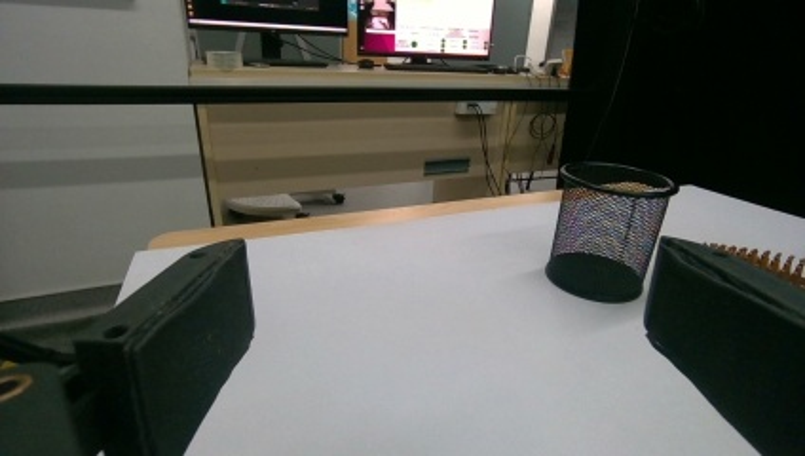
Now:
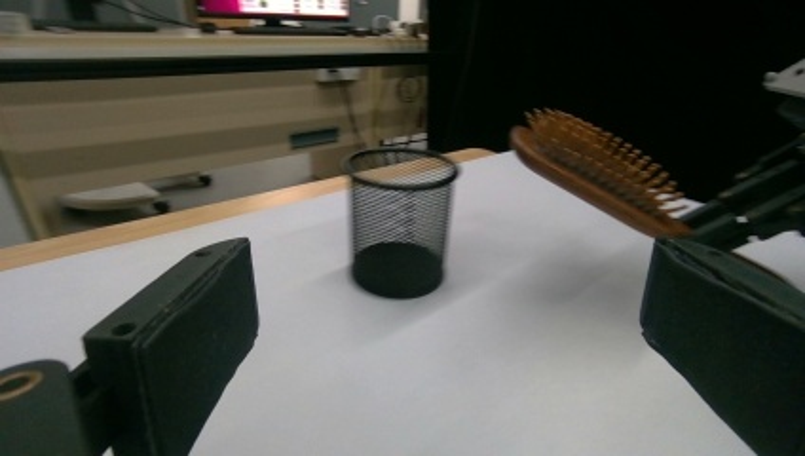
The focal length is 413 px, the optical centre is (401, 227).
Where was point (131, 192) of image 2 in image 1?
[280, 202]
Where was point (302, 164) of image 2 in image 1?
[425, 191]
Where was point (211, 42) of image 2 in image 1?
[372, 76]
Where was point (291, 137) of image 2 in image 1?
[426, 164]
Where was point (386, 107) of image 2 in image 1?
[517, 142]
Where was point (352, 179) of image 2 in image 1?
[576, 185]
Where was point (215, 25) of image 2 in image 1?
[373, 62]
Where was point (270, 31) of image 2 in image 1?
[419, 68]
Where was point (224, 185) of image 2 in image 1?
[354, 203]
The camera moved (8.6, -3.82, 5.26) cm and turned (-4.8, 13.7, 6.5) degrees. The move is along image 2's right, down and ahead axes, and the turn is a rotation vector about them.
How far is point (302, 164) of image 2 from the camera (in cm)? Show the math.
Same point in image 1: (425, 191)
Lens distortion: small
Corrected for the turn = (425, 191) rotated by (4.8, -13.7, -6.5) degrees = (319, 158)
Shift in x = 319 − 302 = 17 px
Pixels from centre = 319 − 401 = -82 px
Depth = (focal length × move right − pixels from centre × move ahead) / shift = (413 × 8.6 − (-82) × 5.26) / 17 = (3551.8 − (-431.32)) / 17 = 3983.12 / 17 = 234.3 cm
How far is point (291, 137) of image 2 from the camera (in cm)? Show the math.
Same point in image 1: (426, 164)
Lens distortion: small
Corrected for the turn = (426, 164) rotated by (4.8, -13.7, -6.5) degrees = (317, 130)
Shift in x = 317 − 291 = 26 px
Pixels from centre = 317 − 401 = -84 px
Depth = (focal length × move right − pixels from centre × move ahead) / shift = (413 × 8.6 − (-84) × 5.26) / 26 = (3551.8 − (-441.84)) / 26 = 3993.64 / 26 = 153.6 cm
